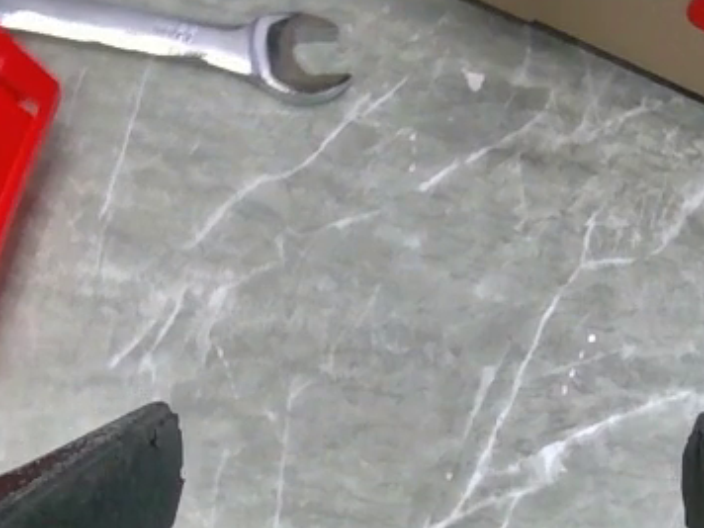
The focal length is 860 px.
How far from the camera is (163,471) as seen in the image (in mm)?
144

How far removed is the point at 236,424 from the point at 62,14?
0.588 ft

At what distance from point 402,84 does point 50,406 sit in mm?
206

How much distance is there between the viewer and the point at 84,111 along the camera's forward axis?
357 mm

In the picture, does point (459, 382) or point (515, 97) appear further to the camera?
point (515, 97)

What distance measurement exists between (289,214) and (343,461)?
0.10 m

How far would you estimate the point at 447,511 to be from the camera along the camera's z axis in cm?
33.2

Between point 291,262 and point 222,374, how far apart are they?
55 millimetres

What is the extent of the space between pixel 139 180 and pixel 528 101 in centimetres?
18.8

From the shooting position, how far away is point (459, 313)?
0.36 m

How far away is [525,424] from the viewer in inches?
13.94

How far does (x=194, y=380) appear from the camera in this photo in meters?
0.33

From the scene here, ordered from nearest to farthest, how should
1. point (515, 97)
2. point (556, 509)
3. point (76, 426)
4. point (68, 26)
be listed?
1. point (76, 426)
2. point (556, 509)
3. point (68, 26)
4. point (515, 97)

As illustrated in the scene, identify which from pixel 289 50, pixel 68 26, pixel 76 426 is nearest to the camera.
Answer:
pixel 76 426

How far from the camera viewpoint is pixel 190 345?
0.33 m

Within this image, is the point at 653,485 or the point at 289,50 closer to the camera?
the point at 653,485

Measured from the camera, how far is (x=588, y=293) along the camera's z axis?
15.19 inches

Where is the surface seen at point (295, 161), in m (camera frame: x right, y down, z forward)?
(-0.022, -0.043, 0.373)

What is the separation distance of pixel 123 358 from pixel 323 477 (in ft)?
0.28

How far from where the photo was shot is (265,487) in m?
0.32

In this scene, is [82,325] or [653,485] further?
[653,485]

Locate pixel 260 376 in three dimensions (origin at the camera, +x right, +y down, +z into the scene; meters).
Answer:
(-0.034, 0.044, 0.334)

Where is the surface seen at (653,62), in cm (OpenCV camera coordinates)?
(15.4, -10.3, 42.5)
